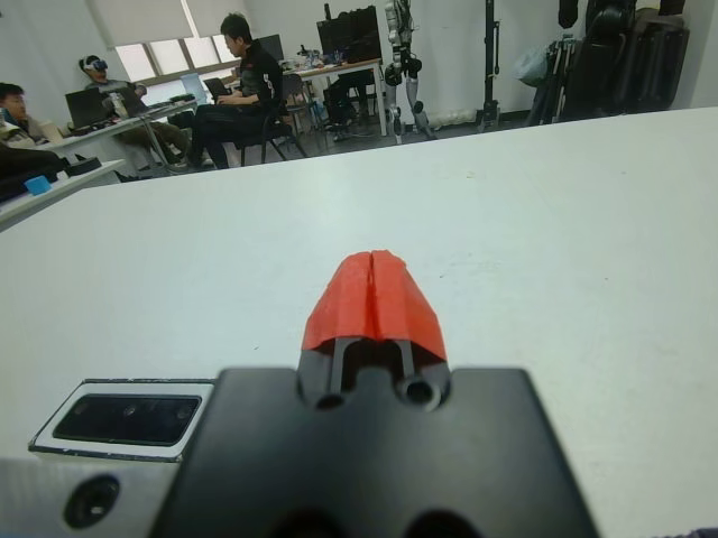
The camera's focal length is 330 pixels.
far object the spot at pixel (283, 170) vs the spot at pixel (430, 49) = The spot at pixel (430, 49)
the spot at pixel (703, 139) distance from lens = 40.7 centimetres
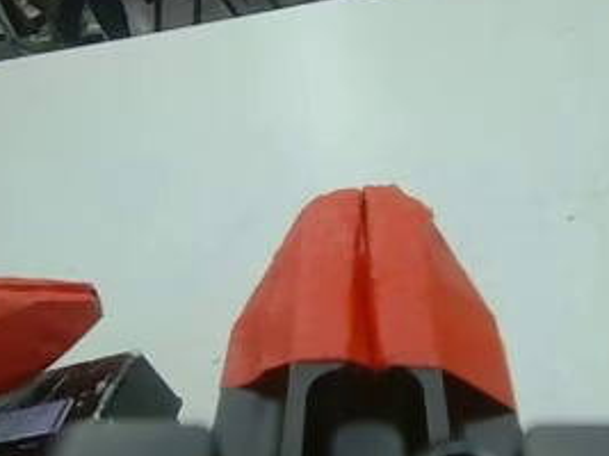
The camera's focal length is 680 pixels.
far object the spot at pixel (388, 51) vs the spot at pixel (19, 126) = The spot at pixel (19, 126)
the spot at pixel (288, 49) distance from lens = 46.4 centimetres
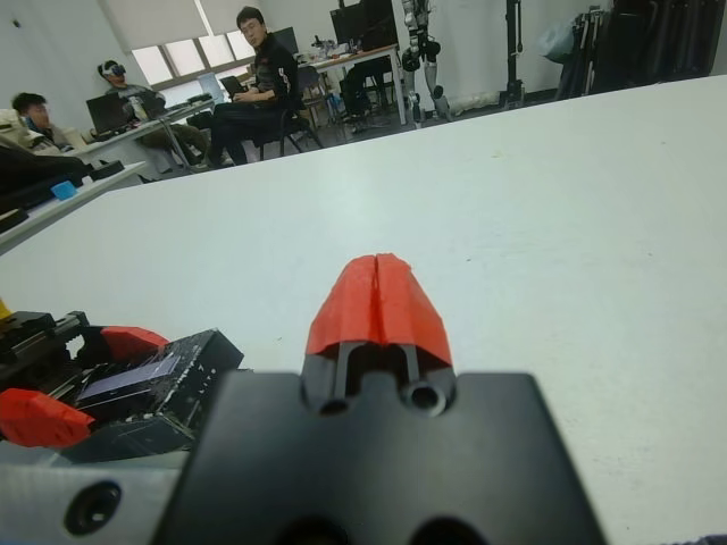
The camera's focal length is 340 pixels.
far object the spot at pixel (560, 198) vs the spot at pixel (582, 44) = The spot at pixel (582, 44)
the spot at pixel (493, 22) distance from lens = 267.7 centimetres
